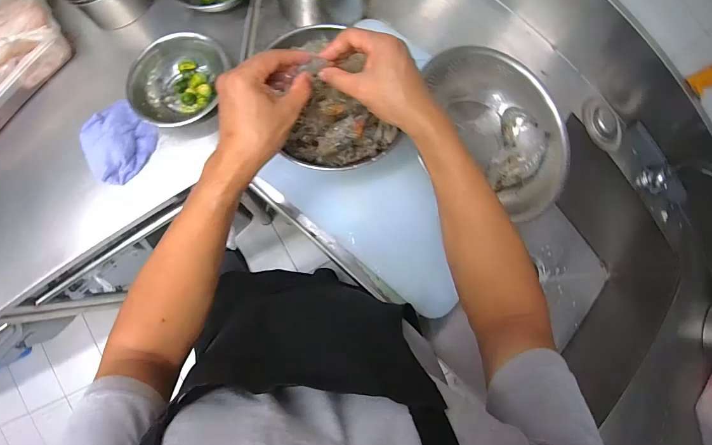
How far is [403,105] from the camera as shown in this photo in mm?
370

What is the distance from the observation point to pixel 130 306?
321 mm

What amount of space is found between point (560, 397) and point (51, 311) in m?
1.092

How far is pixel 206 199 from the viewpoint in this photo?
35.3 cm

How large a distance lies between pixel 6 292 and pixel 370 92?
76.4 cm

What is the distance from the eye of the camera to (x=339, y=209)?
567 millimetres

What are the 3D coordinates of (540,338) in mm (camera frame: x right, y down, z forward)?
(188, 105, 342)

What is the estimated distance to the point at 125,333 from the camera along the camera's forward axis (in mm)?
310

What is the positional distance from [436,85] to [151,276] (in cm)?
46.0

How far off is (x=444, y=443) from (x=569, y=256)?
0.888 m

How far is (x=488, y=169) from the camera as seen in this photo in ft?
1.951

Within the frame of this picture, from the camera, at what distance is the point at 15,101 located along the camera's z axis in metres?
0.535

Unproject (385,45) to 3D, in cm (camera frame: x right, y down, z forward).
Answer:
(3.8, -17.2, 35.8)

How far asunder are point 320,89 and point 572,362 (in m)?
0.982

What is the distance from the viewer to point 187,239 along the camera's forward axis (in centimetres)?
34.5

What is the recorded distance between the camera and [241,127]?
34.8cm

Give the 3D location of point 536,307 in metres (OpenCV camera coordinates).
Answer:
(0.188, 0.079, 0.359)
